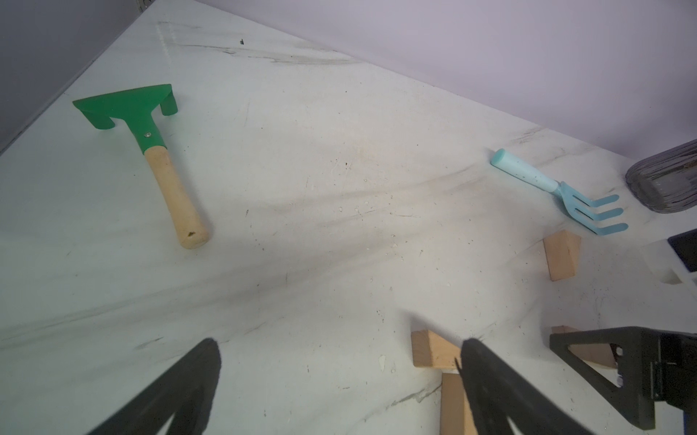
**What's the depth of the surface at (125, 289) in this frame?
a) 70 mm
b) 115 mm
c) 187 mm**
c

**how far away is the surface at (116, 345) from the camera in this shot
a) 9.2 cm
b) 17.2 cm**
b

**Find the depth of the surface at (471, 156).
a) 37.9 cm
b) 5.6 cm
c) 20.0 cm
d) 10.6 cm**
a

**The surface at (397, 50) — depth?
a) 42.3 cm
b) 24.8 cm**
a

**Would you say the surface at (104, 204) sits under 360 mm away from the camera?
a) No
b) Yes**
b

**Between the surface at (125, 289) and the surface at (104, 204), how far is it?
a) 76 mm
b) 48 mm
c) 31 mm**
a

